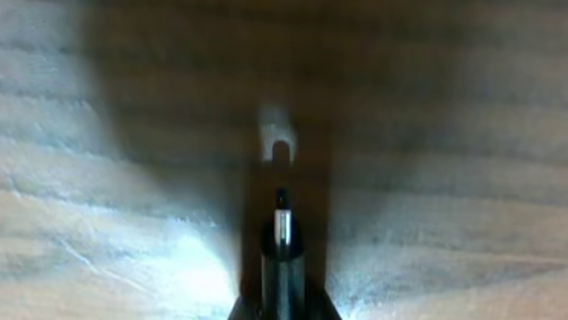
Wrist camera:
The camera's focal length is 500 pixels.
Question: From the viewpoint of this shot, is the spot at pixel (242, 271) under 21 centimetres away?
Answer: Yep

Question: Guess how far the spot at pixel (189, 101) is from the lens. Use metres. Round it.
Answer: 0.07 metres

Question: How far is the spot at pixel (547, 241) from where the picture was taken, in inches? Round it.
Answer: 4 inches

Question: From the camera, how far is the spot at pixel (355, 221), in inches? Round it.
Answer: 3 inches

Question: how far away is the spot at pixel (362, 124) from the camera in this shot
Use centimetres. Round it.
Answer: 7 centimetres

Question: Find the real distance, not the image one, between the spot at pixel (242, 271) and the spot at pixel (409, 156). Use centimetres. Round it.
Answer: 4 centimetres

